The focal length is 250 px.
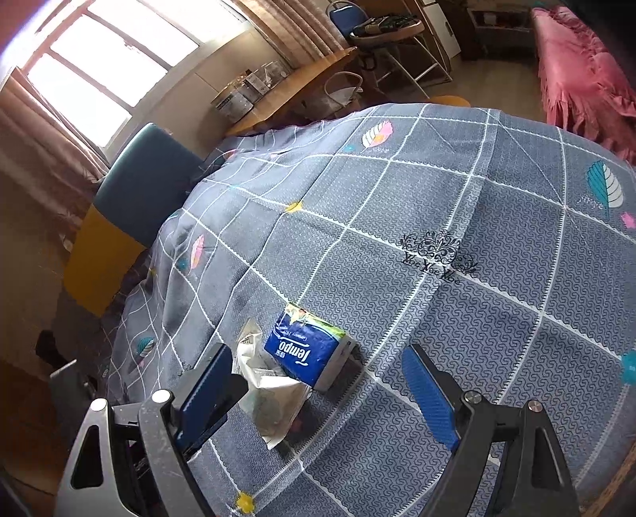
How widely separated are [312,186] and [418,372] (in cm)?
30.4

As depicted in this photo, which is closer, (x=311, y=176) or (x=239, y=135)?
(x=311, y=176)

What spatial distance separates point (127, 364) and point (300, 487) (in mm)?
592

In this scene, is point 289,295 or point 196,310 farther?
point 196,310

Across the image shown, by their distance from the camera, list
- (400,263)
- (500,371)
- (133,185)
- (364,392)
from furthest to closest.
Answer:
1. (133,185)
2. (400,263)
3. (364,392)
4. (500,371)

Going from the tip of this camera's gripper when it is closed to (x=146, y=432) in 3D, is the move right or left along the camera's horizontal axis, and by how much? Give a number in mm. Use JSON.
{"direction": "left", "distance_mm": 51}

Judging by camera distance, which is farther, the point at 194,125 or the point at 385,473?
the point at 194,125

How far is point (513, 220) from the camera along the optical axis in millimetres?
154

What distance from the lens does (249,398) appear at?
0.192 meters

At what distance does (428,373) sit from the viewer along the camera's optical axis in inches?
3.31

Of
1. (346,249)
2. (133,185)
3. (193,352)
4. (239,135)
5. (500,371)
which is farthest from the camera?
(239,135)

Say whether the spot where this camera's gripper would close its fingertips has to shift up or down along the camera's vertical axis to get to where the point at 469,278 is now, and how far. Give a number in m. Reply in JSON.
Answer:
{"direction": "up", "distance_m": 0.036}

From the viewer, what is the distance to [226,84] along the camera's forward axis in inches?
34.00

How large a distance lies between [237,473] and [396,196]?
359 mm

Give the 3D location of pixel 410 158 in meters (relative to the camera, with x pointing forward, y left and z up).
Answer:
(0.253, -0.112, 0.143)

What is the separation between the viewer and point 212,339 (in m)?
0.322

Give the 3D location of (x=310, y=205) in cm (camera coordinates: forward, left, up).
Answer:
(31.5, 0.8, 9.6)

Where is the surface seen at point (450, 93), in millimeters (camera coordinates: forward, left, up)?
(925, -754, 1042)

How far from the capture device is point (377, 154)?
28.7 centimetres

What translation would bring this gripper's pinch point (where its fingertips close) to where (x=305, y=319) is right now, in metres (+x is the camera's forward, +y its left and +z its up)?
(0.082, 0.011, 0.000)

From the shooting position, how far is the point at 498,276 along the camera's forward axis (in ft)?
0.492

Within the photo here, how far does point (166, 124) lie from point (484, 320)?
50.62 inches

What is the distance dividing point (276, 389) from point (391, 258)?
0.152 meters

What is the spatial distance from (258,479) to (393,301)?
0.228 meters

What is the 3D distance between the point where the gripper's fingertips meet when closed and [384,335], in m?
0.082

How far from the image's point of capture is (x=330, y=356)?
0.182 metres

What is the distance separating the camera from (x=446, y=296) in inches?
6.73
